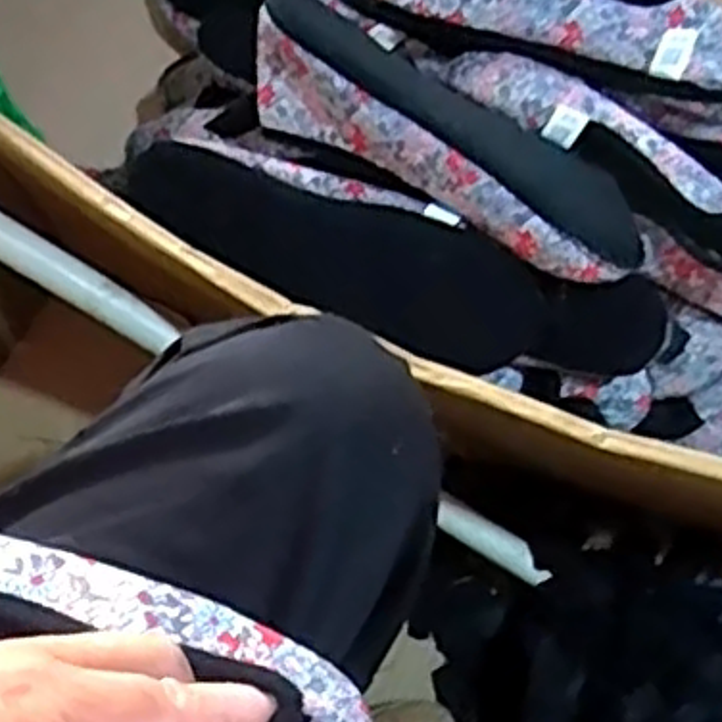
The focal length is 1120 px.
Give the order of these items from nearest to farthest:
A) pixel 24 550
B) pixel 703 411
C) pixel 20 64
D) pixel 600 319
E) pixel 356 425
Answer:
pixel 24 550, pixel 356 425, pixel 600 319, pixel 703 411, pixel 20 64

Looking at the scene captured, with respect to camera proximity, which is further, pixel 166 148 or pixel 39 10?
pixel 39 10

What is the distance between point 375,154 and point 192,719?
16.34 inches

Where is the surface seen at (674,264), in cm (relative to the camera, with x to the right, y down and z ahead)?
(19.4, -5.9, 70.0)

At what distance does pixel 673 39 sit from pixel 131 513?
1.545 feet

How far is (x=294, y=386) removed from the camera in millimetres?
421

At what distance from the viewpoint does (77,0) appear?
997 mm

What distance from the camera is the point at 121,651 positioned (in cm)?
32.5

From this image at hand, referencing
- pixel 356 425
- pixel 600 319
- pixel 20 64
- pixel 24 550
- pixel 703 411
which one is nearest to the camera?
pixel 24 550

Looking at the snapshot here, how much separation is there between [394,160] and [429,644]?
1.144 ft

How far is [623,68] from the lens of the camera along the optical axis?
71.9 cm

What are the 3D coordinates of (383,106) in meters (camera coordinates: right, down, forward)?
(0.012, -0.143, 0.642)

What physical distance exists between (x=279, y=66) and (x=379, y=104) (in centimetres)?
7.6

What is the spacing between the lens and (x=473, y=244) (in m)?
0.655

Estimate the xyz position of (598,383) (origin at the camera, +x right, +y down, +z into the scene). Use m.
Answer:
(0.147, 0.014, 0.698)

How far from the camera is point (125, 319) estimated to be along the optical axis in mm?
676

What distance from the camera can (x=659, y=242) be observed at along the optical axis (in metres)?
0.697

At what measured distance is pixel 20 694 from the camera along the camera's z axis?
296 mm

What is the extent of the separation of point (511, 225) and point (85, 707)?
16.10 inches

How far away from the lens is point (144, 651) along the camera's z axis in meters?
0.327

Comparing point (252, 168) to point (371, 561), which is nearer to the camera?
point (371, 561)

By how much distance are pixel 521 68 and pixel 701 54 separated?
0.113 meters

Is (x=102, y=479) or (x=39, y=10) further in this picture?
(x=39, y=10)
